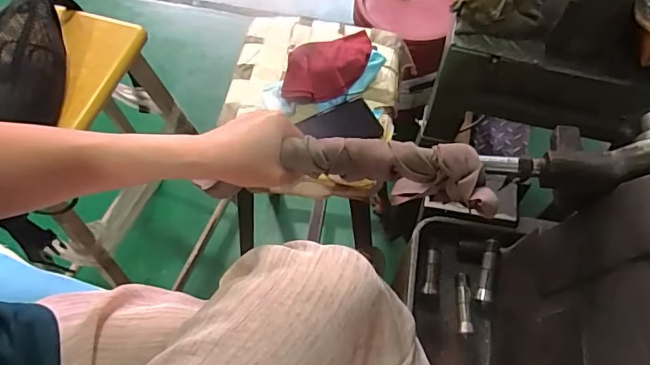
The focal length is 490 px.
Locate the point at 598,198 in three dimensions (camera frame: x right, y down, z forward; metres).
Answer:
(0.224, 0.013, 0.398)

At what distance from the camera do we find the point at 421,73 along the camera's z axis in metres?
1.30

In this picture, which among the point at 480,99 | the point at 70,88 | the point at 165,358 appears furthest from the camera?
the point at 480,99

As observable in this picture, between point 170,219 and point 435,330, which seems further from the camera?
point 170,219

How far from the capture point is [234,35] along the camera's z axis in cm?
172.8

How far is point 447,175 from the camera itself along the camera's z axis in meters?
0.41

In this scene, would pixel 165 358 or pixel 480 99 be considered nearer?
pixel 165 358

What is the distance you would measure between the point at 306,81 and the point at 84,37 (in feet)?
1.19

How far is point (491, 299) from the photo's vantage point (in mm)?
562

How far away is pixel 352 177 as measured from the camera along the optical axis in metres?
0.43

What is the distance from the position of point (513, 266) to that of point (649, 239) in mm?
195

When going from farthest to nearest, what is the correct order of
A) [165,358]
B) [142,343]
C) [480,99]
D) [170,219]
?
[170,219] → [480,99] → [142,343] → [165,358]

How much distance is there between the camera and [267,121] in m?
0.42

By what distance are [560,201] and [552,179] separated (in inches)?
1.38

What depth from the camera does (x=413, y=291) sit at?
1.884 ft

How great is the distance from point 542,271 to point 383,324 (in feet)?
0.64

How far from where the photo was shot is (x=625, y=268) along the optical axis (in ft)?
1.18

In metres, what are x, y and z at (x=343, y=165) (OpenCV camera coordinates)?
(0.016, -0.015, 0.419)

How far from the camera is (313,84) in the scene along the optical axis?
0.68 metres

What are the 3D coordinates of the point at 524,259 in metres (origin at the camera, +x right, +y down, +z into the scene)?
(0.211, 0.081, 0.513)

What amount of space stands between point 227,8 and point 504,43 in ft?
4.35

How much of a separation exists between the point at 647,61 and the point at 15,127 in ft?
2.64

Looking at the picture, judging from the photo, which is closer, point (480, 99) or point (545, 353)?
point (545, 353)
